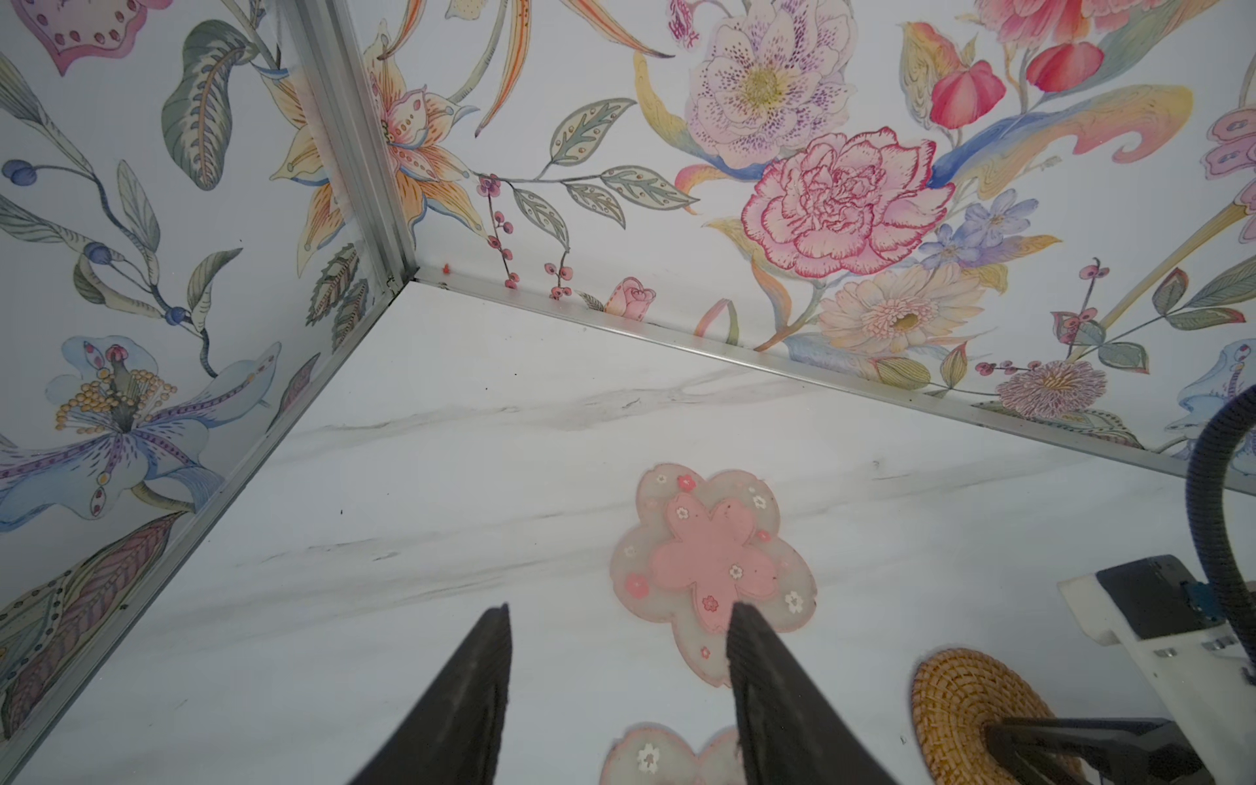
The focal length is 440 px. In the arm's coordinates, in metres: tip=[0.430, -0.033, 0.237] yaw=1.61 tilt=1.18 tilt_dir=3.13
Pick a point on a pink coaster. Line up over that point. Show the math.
Pink coaster: pixel (704, 557)
Where the gripper would land: (573, 730)
Gap right in the image ≈ 0.093 m
Gap up in the image ≈ 0.100 m
Image right, in the arm's axes = (cos(yaw), sin(yaw)) = (cos(1.61), sin(1.61)) = (-0.039, 0.999)
Image up, in the arm's axes = (-sin(yaw), cos(yaw)) = (-0.999, -0.039)
Move = gap right × image right + gap up × image up = 0.093 × (-0.039, 0.999) + 0.100 × (-0.999, -0.039) = (-0.104, 0.089) m
Goal = tip + move = (0.430, -0.033) + (-0.104, 0.089) = (0.326, 0.056) m
Distance to move = √((-0.104)² + 0.089²) = 0.137 m
Lined up before the move (within 0.02 m)? 0.137 ≥ 0.02, so no
